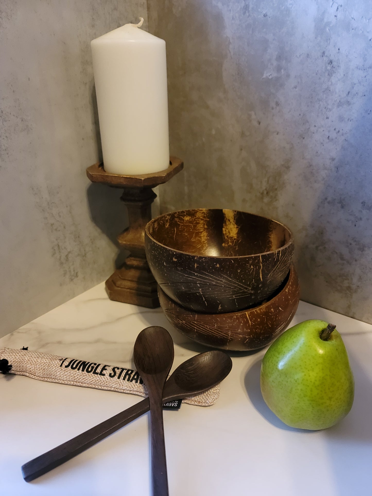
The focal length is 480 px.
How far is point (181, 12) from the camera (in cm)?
50.0
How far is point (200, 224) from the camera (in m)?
0.503
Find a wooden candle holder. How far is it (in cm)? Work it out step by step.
Pixel: (134, 235)
Endpoints: (132, 304), (135, 176)
Size in pixels = sqrt((135 - 132)^2 + (304 - 176)^2) = 128 px
Actual size: about 13.4 cm
Distance = focal length * actual size / size in pixels = 480 * 13.4 / 128 = 50.2 cm
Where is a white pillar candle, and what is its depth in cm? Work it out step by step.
Pixel: (132, 101)
Endpoints: (125, 25), (138, 173)
Size in pixels = sqrt((138 - 125)^2 + (173 - 25)^2) = 149 px
Actual size: about 14.1 cm
Distance = focal length * actual size / size in pixels = 480 * 14.1 / 149 = 45.4 cm
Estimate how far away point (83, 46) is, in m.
0.472
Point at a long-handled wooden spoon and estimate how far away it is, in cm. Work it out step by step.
Pixel: (173, 390)
Endpoints: (23, 476), (228, 357)
Size in pixels = sqrt((228 - 23)^2 + (476 - 357)^2) = 237 px
Actual size: about 18.5 cm
Distance = focal length * actual size / size in pixels = 480 * 18.5 / 237 = 37.5 cm
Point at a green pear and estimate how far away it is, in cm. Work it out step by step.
Pixel: (308, 376)
Endpoints: (306, 321), (310, 429)
Size in pixels = sqrt((310 - 306)^2 + (429 - 321)^2) = 108 px
Actual size: about 7.7 cm
Distance = focal length * actual size / size in pixels = 480 * 7.7 / 108 = 34.2 cm
